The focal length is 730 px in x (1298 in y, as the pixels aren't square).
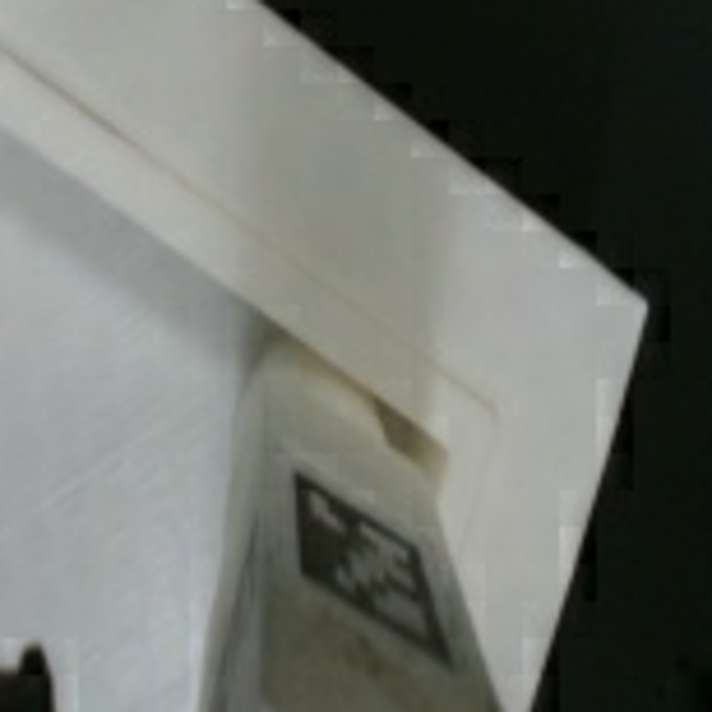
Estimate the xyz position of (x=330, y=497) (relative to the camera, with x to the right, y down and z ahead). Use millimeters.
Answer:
(-4, 12, 107)

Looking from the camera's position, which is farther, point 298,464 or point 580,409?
point 580,409

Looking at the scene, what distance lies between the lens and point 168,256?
14.9cm

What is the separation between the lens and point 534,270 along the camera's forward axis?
13.1cm

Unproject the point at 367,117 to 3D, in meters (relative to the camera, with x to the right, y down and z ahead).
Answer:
(0.002, -0.023, 0.124)

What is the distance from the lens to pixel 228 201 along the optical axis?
123mm

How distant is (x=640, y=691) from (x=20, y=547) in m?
0.14

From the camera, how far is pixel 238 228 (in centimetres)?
12.4

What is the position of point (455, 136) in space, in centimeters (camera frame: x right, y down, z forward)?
(2.1, -2.6, 15.3)

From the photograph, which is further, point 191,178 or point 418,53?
point 418,53

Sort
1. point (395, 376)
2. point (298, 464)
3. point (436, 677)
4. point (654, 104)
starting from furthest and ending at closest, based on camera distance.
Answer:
1. point (654, 104)
2. point (395, 376)
3. point (298, 464)
4. point (436, 677)

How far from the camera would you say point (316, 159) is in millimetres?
124

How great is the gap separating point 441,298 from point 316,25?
43 mm

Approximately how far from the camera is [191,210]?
0.12m

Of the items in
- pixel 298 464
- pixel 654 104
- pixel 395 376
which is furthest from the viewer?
pixel 654 104

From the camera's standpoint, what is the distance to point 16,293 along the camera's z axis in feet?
0.48

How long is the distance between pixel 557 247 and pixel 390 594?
5.6cm

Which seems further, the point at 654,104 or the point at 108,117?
the point at 654,104

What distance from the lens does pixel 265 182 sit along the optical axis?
0.12m

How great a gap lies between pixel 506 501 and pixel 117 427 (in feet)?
0.26

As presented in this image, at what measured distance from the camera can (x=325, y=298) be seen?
0.13m

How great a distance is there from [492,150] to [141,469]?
0.08 m
